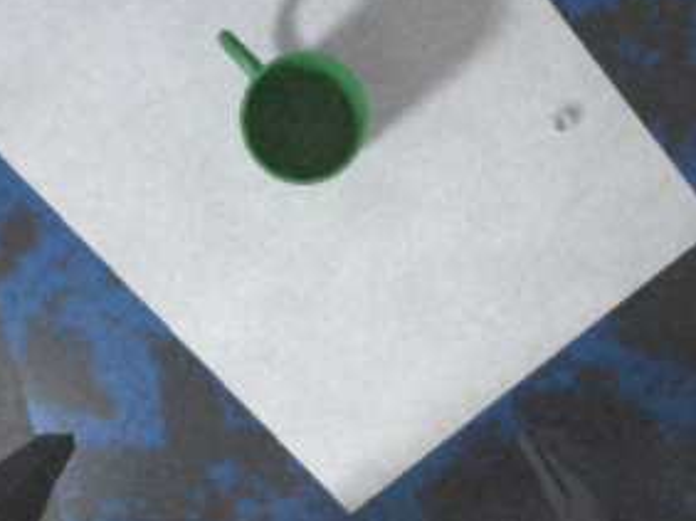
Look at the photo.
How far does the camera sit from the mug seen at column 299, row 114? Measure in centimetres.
41.6 cm
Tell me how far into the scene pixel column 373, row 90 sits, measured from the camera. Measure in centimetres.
42.1 cm
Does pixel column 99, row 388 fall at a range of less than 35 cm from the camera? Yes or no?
no
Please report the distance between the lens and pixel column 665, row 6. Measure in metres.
0.424 m
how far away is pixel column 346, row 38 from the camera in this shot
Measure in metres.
0.415 m
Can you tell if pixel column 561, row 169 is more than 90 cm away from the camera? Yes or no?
no
